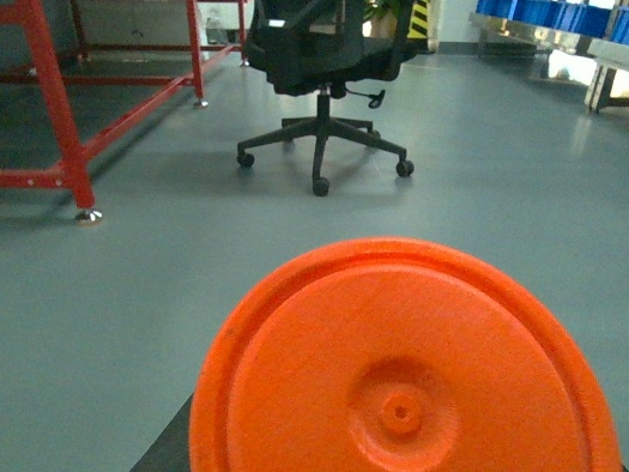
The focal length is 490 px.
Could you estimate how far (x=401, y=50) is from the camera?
1640mm

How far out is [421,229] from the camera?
143.3 centimetres

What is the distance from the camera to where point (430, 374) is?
63 mm

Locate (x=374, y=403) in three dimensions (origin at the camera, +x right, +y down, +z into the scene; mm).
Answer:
(8, 22, 63)

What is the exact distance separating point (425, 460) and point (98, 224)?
5.006 ft

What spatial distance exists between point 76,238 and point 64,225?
104 mm

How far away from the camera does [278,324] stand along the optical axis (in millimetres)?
65

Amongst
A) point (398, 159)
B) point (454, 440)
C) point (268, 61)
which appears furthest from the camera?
point (398, 159)

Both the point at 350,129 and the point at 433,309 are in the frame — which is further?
the point at 350,129

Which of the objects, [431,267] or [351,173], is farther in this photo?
[351,173]

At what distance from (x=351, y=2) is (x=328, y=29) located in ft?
0.329

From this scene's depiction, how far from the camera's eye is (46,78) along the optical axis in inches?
49.06

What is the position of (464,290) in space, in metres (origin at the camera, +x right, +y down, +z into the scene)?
(0.020, 0.007, 0.065)

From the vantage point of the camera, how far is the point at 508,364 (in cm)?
6.2

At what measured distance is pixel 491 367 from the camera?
6.2 centimetres

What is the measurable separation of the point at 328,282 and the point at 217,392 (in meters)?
0.021

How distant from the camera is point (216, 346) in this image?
6.6 centimetres

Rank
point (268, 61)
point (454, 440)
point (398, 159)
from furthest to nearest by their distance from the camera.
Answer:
point (398, 159) → point (268, 61) → point (454, 440)

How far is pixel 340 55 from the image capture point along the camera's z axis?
4.963 ft

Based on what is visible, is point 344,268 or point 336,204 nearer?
point 344,268

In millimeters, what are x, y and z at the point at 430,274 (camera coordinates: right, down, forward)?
(16, 5, 65)
